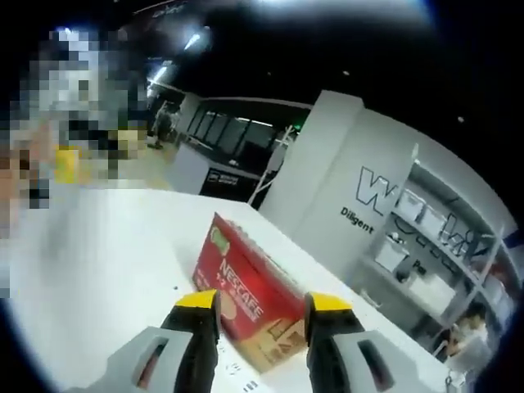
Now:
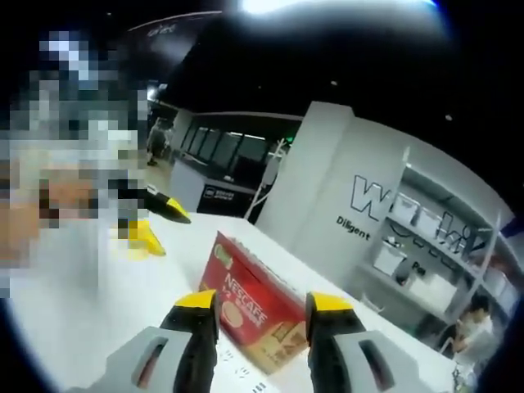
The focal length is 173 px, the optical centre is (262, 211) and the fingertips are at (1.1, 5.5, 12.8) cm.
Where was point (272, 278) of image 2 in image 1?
[272, 268]
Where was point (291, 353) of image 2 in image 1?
[288, 352]
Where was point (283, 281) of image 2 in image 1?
[283, 271]
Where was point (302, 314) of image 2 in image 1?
[301, 309]
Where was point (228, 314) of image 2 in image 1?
[221, 305]
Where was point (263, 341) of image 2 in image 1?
[258, 336]
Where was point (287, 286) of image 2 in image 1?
[287, 278]
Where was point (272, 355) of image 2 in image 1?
[267, 353]
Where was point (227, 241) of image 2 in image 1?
[225, 224]
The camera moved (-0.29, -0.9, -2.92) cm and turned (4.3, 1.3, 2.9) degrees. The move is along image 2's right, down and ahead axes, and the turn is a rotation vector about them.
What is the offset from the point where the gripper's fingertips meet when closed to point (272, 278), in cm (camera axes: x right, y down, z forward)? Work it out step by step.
In image 1: (272, 268)
Lens distortion: small
Corrected for the turn = (272, 268) rotated by (-4.3, -1.3, -2.9) degrees = (272, 282)
Parallax in y = 282 - 278 = 4 px, too small to triangulate
Depth ≈ 22.3 cm
Right of the camera ≈ 1.4 cm
Down from the camera ≈ 9.1 cm
Offset = (right, down, depth) - fingertips = (1.4, 9.1, 22.3) - (1.1, 5.5, 12.8) = (0.3, 3.6, 9.5) cm
If I closed now, would that point be between the fingertips? no
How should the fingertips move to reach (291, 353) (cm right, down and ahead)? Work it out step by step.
In image 1: (288, 352)
Lens distortion: too large to triangulate
Depth ≈ 17.9 cm
Right of the camera ≈ 4.1 cm
Down from the camera ≈ 19.8 cm
Offset = (right, down, depth) - fingertips = (4.1, 19.8, 17.9) - (1.1, 5.5, 12.8) = (3.0, 14.3, 5.1) cm
If I closed now, would that point be between the fingertips? no
